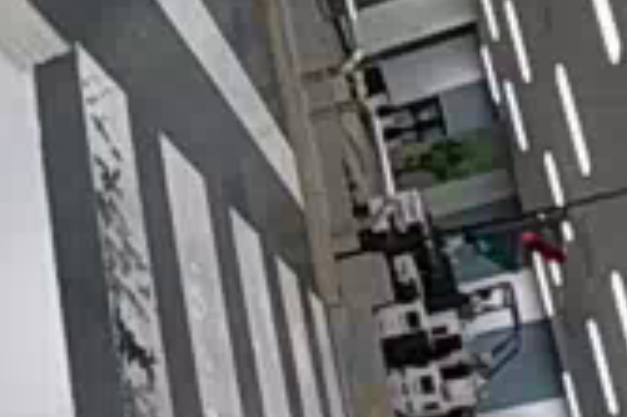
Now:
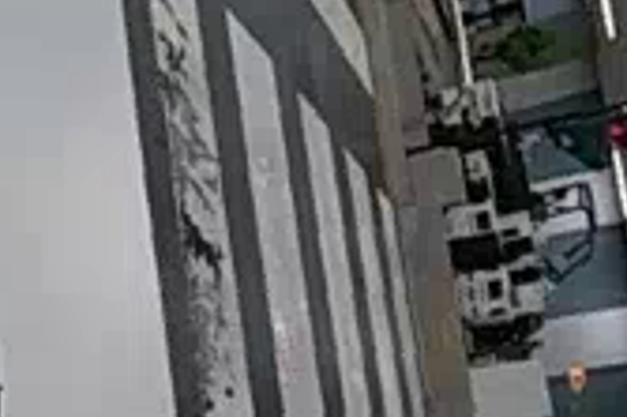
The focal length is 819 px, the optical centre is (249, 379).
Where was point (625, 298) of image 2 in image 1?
[553, 391]
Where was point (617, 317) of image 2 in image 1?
[547, 409]
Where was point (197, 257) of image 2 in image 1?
[130, 361]
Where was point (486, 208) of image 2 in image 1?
[415, 308]
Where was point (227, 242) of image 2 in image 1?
[160, 346]
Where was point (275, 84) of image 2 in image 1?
[207, 197]
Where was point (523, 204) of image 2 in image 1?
[451, 303]
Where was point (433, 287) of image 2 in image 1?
[367, 383]
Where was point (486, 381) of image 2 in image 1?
out of view
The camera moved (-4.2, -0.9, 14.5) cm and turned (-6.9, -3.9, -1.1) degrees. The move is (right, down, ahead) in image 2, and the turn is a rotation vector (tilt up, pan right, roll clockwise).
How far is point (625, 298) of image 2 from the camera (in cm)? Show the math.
Same point in image 1: (553, 391)
Lens distortion: small
Without the rotation = (553, 391) rotated by (6.9, 3.9, 1.1) degrees = (621, 298)
Disparity in x = 621 − 625 = -4 px, too small to triangulate
Estimated depth ≈ 1383.1 cm
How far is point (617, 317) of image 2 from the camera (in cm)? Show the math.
Same point in image 1: (547, 409)
Lens distortion: small
Without the rotation = (547, 409) rotated by (6.9, 3.9, 1.1) degrees = (613, 316)
Disparity in x = 613 − 617 = -4 px, too small to triangulate
Estimated depth ≈ 1388.0 cm
